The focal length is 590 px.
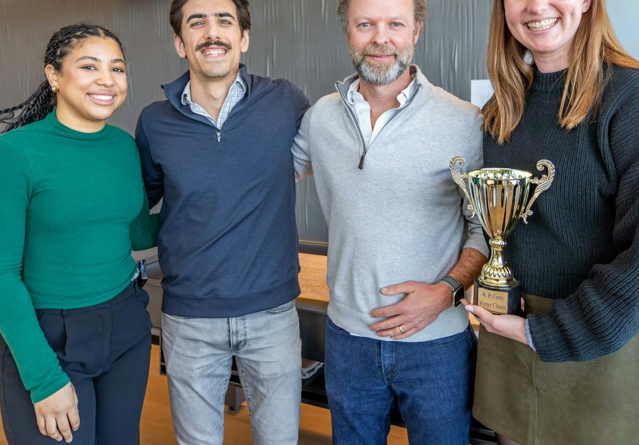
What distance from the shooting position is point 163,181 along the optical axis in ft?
5.50

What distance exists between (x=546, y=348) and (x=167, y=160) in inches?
40.6

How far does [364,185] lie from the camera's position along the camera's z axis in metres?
1.46

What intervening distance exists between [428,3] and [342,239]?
1714 mm

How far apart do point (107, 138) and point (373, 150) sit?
667 millimetres

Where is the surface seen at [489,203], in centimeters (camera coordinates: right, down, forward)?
(34, -4, 120)

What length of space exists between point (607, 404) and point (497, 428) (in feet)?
0.86

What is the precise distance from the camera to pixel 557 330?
1.13 m

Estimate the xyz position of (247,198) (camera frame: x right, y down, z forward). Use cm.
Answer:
(-19, -6, 158)

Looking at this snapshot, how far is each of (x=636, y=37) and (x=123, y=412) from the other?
227 cm

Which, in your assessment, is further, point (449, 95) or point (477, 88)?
point (477, 88)

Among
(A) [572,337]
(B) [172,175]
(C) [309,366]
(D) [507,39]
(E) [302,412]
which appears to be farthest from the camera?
(E) [302,412]

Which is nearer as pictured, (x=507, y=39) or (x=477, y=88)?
(x=507, y=39)

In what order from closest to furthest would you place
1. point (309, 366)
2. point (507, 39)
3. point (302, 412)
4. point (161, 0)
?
point (507, 39), point (309, 366), point (302, 412), point (161, 0)

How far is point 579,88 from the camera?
1.15m

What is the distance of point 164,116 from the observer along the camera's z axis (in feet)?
5.39

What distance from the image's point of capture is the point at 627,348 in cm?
114

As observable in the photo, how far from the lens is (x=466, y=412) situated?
150 centimetres

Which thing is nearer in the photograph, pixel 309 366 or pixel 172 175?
pixel 172 175

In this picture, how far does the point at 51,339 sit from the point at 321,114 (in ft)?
2.85

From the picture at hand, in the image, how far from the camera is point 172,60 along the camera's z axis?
359cm

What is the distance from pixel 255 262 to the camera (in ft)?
5.25

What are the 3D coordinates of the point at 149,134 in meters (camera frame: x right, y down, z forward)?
(-0.47, -0.24, 1.63)
